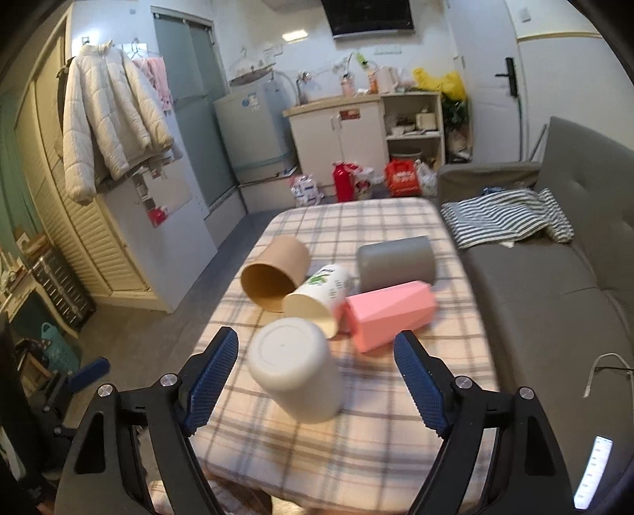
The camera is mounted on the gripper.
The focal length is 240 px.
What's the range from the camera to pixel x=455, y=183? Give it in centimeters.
88 cm, roughly.

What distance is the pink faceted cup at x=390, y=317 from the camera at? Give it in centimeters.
It's roughly 24 cm from the lens.

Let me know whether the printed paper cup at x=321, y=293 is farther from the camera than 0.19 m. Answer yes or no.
yes

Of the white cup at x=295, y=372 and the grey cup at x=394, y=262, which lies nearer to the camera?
the white cup

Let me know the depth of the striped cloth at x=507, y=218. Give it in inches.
About 26 in from the camera.

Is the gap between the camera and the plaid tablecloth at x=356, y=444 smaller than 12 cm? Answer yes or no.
no

